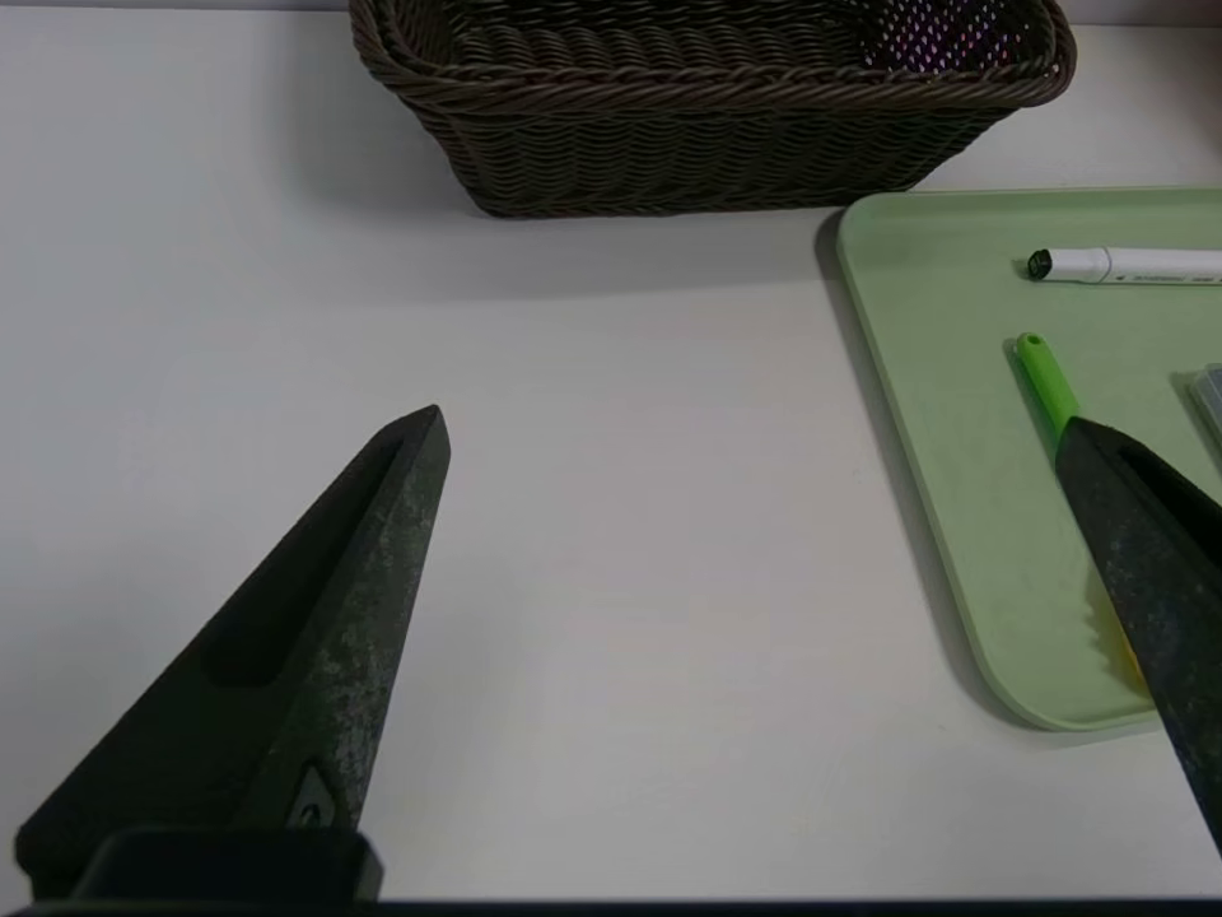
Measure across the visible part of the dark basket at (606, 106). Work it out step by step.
True span: about 24.5 cm
Edge pixels: (410, 108), (1017, 108)
Span in pixels = 1017 - 410 = 607 px
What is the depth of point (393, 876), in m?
0.25
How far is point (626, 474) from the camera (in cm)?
33.3
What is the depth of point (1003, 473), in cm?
35.4
